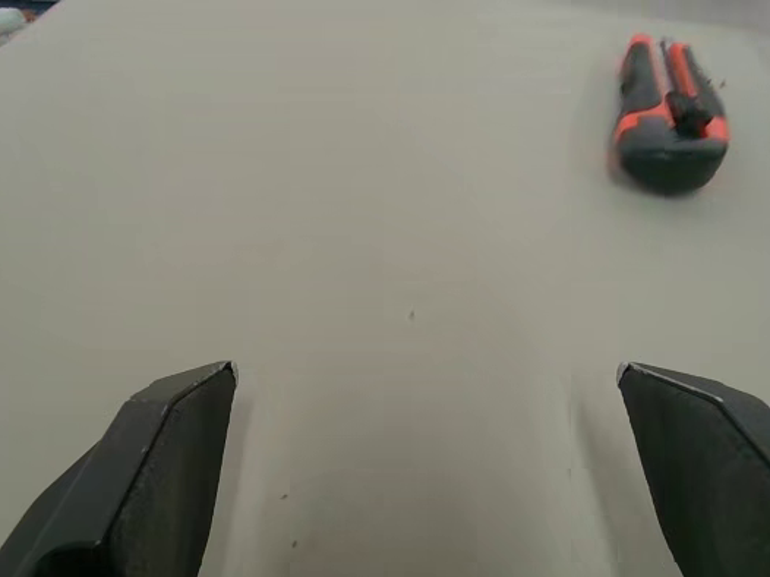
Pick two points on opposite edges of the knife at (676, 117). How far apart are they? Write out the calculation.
Physical size ≈ 3.6 cm
Endpoints: (619, 111), (727, 124)
Size in the image = √((727 - 619)² + (124 - 111)²) = 109 px
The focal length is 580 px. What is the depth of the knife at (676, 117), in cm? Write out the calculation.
Depth = focal length · physical size / size in the image = 580 · 3.6 / 109 = 19.2 cm
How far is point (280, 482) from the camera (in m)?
0.111
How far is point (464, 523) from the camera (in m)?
0.108
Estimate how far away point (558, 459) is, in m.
0.119
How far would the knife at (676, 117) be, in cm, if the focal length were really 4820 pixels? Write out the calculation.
Depth = focal length · physical size / size in the image = 4820 · 3.6 / 109 = 159.2 cm
